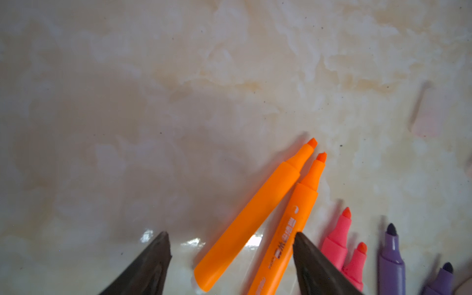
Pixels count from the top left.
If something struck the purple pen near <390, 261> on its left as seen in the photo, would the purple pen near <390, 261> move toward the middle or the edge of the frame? the edge
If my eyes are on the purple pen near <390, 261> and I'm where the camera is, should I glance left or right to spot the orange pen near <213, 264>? left
